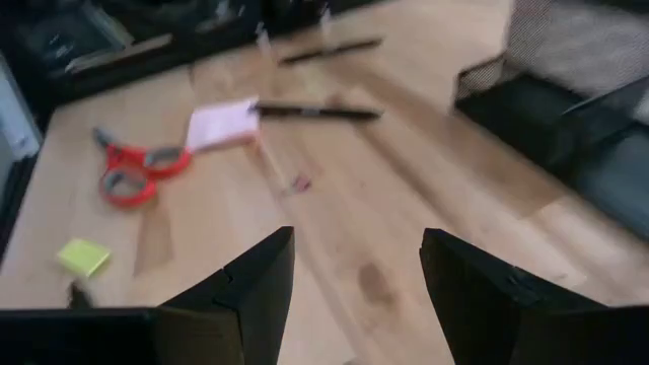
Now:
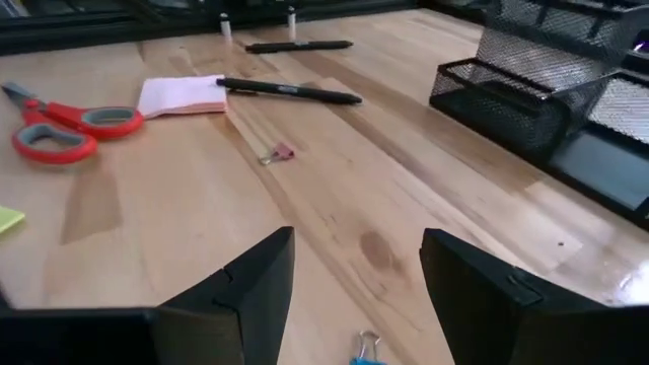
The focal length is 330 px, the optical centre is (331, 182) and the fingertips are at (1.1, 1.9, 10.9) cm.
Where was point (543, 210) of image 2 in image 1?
[551, 237]
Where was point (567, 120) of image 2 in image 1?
[585, 133]
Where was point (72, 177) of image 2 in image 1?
[139, 217]
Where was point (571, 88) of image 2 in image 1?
[600, 96]
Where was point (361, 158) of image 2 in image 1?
[373, 182]
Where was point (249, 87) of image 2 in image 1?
[279, 109]
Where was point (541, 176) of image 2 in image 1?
[559, 195]
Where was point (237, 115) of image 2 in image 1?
[268, 140]
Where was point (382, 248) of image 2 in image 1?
[379, 280]
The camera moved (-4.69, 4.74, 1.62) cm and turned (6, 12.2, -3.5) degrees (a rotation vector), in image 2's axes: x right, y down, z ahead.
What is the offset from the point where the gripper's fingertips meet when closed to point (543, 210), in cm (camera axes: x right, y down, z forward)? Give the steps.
In image 1: (551, 237)
Lens distortion: small
Corrected for the turn = (551, 237) rotated by (-6, -12.2, 3.5) degrees = (460, 276)
Shift in x = 460 - 543 = -83 px
Pixels from centre = 460 - 331 = 129 px
Depth = (focal length · move right - pixels from centre · move ahead) / shift = (330 · (-4.69) - 129 · 1.62) / (-83) = (-1547.7 - 208.98) / (-83) = -1756.68 / (-83) = 21.2 cm
Right of the camera ≈ 13.8 cm
Down from the camera ≈ 1.8 cm
From the fingertips = (right, down, depth) - fingertips = (13.8, 1.8, 21.2) - (1.1, 1.9, 10.9) = (12.7, -0.1, 10.3) cm
Between the fingers? no
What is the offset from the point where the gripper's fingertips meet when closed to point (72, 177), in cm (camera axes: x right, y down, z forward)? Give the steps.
In image 1: (139, 217)
Lens distortion: small
Corrected for the turn = (139, 217) rotated by (-6, -12.2, 3.5) degrees = (22, 245)
Shift in y = 245 - 177 = 68 px
Pixels from centre = 245 - 182 = 63 px
Depth = (focal length · move down - pixels from centre · move ahead) / shift = (330 · 4.74 - 63 · 1.62) / 68 = (1564.2 - 102.06) / 68 = 1462.14 / 68 = 21.5 cm
Right of the camera ≈ -17.1 cm
Down from the camera ≈ -0.3 cm
From the fingertips = (right, down, depth) - fingertips = (-17.1, -0.3, 21.5) - (1.1, 1.9, 10.9) = (-18.2, -2.2, 10.6) cm
Between the fingers? no
